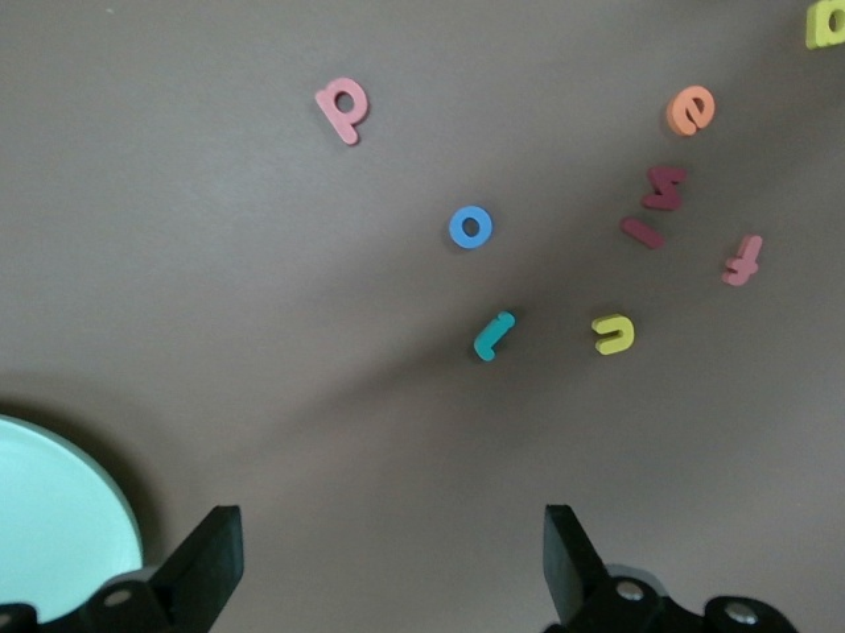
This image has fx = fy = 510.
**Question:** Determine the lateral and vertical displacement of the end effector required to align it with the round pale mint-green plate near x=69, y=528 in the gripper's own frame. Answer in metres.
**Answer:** 0.219 to the left; 0.084 down

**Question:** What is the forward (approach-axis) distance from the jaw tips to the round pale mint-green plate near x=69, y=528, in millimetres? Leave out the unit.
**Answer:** 154

